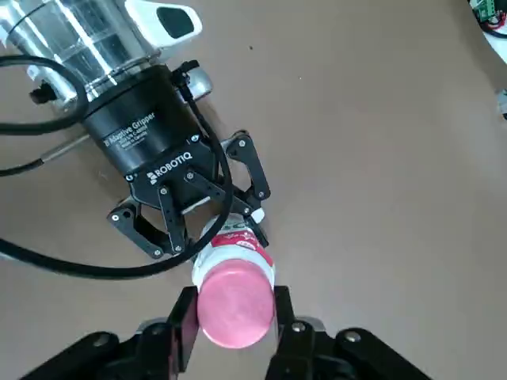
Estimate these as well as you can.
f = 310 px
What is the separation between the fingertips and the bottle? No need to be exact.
~13mm
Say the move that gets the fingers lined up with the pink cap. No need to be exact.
left by 1mm and down by 2mm
